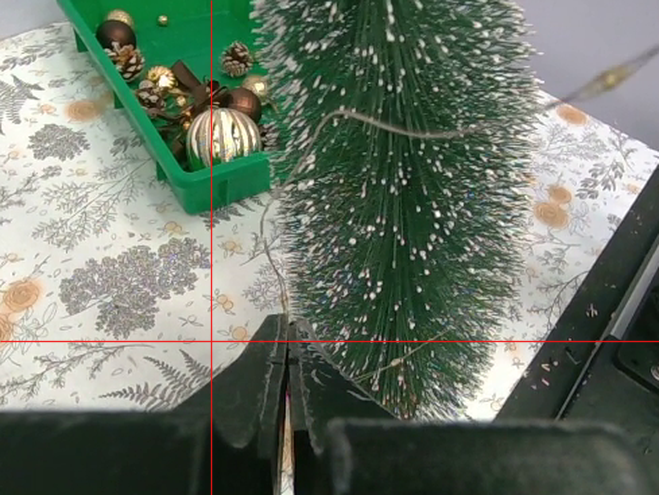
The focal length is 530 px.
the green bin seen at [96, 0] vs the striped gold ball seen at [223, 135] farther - The green bin.
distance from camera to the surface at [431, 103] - 16cm.
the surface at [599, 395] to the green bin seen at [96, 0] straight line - 70cm.
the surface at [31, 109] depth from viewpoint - 56cm.
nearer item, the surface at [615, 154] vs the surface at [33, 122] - The surface at [33, 122].
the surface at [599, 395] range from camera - 46cm.
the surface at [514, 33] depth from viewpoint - 15cm.
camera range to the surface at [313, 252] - 20cm.
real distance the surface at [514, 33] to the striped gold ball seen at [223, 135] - 36cm.
